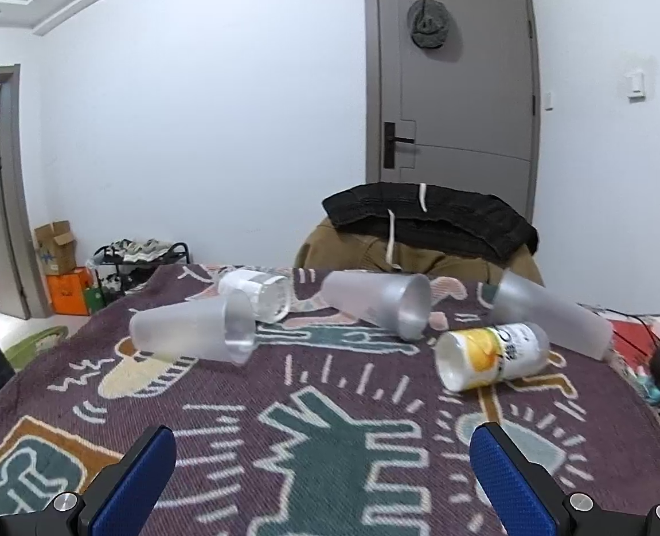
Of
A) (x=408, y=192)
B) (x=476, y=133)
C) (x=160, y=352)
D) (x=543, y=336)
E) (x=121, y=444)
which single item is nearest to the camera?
(x=121, y=444)

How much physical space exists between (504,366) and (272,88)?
1749 millimetres

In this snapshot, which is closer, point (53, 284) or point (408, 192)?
point (408, 192)

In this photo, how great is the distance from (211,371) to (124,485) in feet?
1.08

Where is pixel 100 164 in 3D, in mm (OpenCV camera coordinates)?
(-1475, -740, 1898)

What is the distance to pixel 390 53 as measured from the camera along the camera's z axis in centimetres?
150.0

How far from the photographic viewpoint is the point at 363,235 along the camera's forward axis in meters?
0.79

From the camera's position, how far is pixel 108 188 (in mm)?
1951

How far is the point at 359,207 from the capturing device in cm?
79.3

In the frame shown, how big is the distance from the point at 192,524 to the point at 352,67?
1829 mm

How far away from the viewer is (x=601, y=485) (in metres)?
0.19

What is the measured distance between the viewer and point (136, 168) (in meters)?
1.88

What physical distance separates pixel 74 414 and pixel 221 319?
0.20m

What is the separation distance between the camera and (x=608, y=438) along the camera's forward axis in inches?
9.65

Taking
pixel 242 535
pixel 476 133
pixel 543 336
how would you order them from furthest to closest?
1. pixel 476 133
2. pixel 543 336
3. pixel 242 535

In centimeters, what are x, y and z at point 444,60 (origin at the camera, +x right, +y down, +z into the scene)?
(55.8, -104.9, 146.9)

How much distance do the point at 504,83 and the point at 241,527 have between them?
6.349 feet

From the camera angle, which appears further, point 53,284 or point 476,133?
point 53,284

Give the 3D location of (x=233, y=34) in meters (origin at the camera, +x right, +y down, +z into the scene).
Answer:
(-0.497, -1.292, 1.564)

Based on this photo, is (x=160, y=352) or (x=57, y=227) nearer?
(x=160, y=352)

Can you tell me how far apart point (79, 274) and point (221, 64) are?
5.545 ft

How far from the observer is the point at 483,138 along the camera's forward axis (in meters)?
1.57

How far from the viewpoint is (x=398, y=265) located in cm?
77.1
